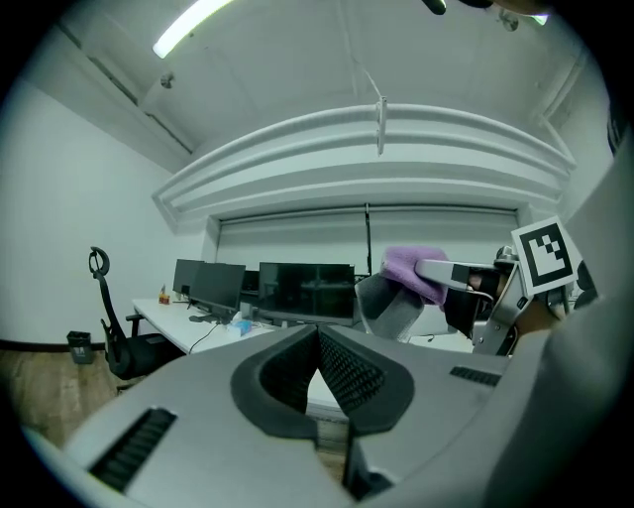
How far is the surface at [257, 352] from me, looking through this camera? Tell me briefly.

The surface at [257, 352] appears at a camera distance of 7 cm.

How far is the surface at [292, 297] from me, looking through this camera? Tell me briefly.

The surface at [292, 297] appears at a camera distance of 91 cm.

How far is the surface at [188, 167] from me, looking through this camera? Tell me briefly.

The surface at [188, 167] appears at a camera distance of 106 cm.

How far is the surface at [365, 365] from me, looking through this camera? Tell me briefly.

The surface at [365, 365] appears at a camera distance of 6 cm.

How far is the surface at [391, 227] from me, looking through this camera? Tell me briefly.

The surface at [391, 227] appears at a camera distance of 125 cm.

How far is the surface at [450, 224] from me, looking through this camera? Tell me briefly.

The surface at [450, 224] appears at a camera distance of 111 cm.

